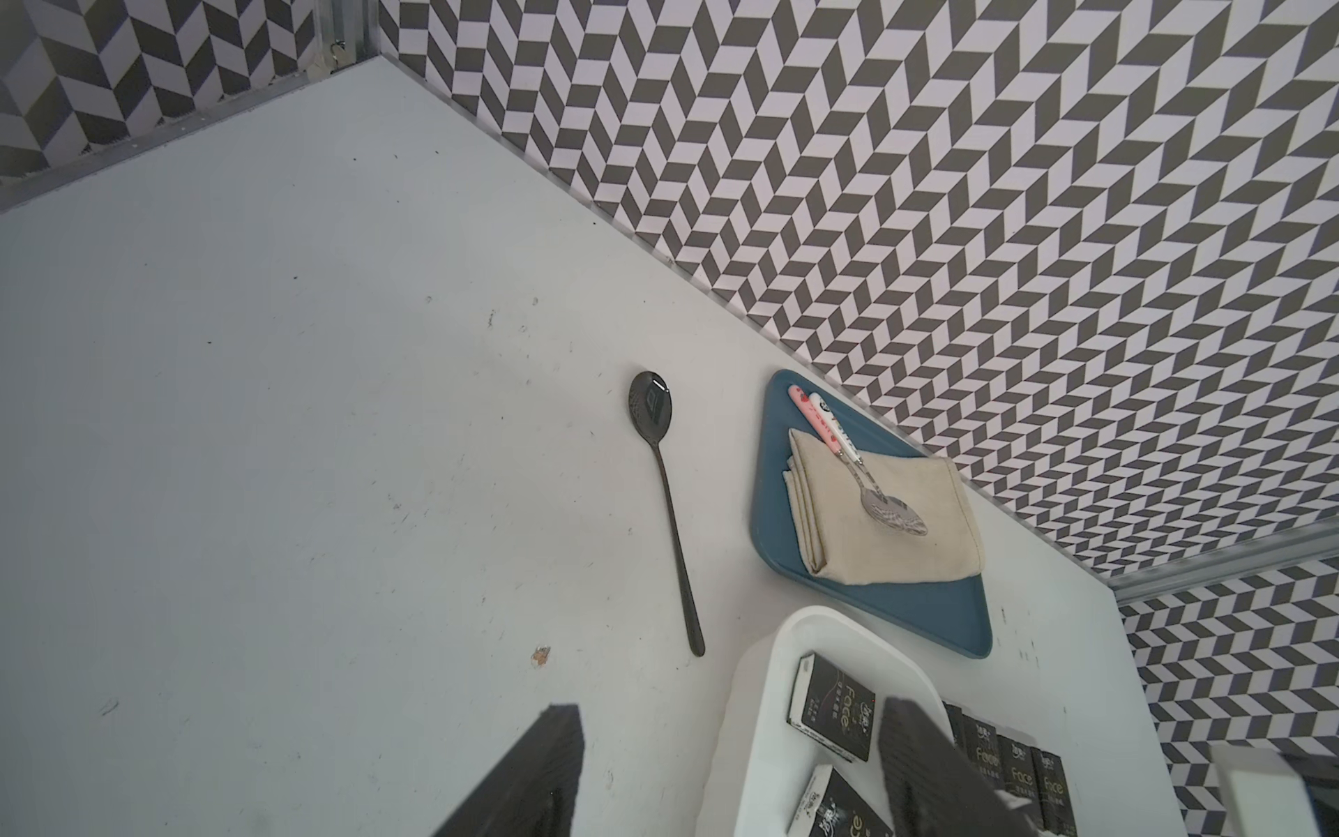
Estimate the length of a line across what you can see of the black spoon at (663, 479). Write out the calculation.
Real size ≈ 21.3 cm
Endpoints: (644, 371), (695, 655)
Apparent size = √((695 - 644)² + (655 - 371)²) = 289 px
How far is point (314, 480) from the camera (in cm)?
26.0
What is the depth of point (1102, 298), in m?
0.47
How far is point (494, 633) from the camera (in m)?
0.27
